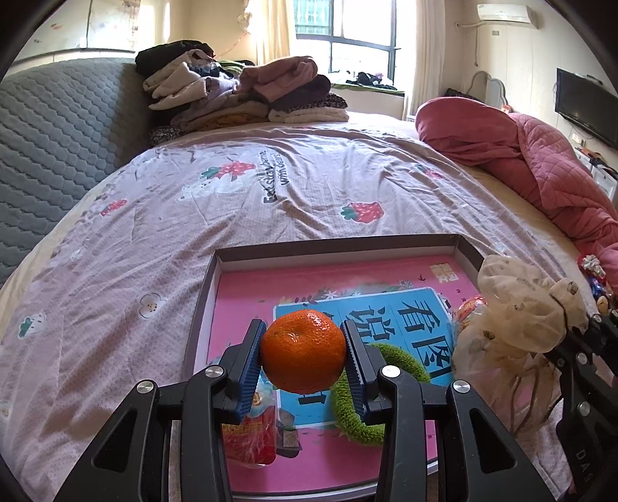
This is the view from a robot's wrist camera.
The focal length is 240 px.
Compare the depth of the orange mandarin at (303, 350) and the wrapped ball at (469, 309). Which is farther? The wrapped ball, it's more distant.
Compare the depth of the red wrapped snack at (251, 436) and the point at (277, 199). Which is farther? The point at (277, 199), it's more distant.
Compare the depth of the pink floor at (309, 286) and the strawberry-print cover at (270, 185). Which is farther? The strawberry-print cover, it's more distant.
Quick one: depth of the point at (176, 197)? The depth is 38 centimeters.
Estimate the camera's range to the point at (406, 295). Close to 23 centimeters.
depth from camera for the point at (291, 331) Roughly 10 centimeters from the viewpoint.
